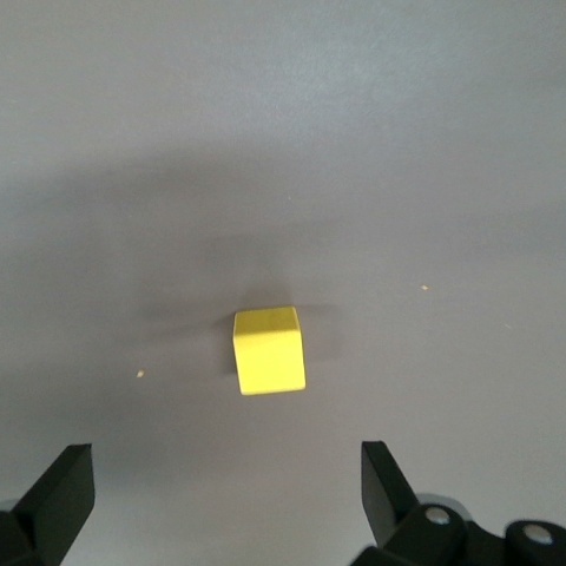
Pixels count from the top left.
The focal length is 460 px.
the yellow block at x=267, y=333 from gripper fingertips: 6.8in
